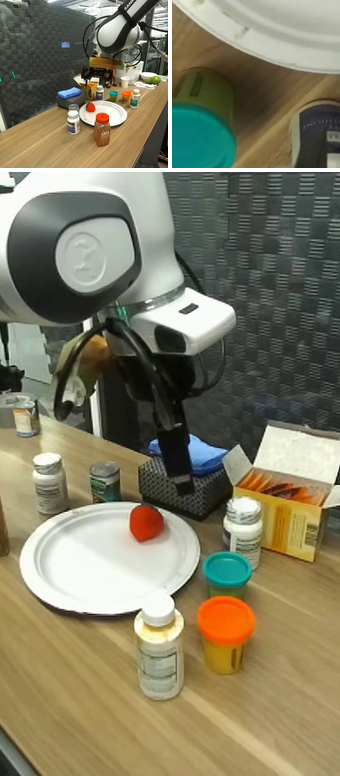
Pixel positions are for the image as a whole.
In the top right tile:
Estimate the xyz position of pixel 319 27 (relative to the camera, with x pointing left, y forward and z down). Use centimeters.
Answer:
(-3.5, 23.9, -3.2)

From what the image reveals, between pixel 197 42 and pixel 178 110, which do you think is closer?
pixel 178 110

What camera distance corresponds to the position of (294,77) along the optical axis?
26.5 cm

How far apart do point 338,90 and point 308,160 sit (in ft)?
0.48

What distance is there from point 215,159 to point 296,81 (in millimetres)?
69

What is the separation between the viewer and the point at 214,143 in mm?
227

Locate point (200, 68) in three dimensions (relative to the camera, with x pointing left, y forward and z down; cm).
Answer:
(3.1, 26.4, -0.9)

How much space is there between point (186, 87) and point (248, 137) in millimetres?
68

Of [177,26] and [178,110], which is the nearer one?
[178,110]

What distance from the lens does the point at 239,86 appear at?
0.27 metres

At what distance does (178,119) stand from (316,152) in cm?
10.4

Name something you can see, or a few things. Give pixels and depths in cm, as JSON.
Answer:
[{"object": "teal-lidded tub", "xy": [184, 147], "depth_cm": 23.1}]

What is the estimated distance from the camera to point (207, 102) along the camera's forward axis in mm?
230

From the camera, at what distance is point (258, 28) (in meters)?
0.24

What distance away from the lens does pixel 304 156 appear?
131 mm

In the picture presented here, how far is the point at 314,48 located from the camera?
9.34 inches

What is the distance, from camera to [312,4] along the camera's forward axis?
23.7 cm
